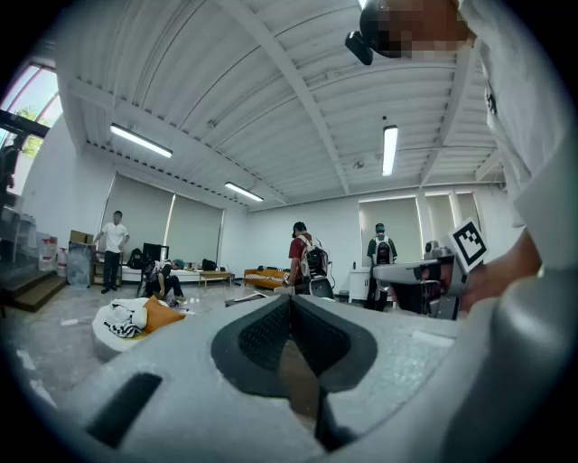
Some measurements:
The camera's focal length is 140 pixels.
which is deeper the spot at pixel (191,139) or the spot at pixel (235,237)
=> The spot at pixel (235,237)
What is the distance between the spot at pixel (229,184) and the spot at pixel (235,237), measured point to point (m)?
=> 2.72 m
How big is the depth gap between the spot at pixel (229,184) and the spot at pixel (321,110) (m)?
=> 1.39 m
